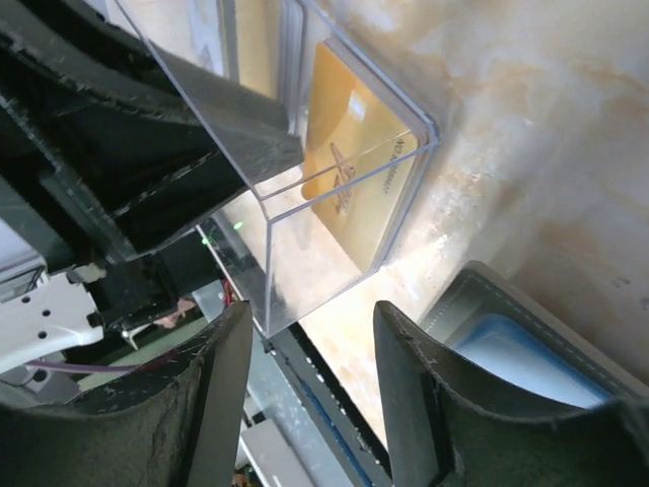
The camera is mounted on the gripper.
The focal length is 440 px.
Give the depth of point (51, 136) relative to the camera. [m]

0.130 metres

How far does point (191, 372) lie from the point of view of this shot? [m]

0.083 metres

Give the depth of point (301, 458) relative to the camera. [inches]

26.2 inches

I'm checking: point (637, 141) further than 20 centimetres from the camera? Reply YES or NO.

NO

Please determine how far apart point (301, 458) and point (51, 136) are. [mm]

647 millimetres

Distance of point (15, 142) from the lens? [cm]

13.1 centimetres

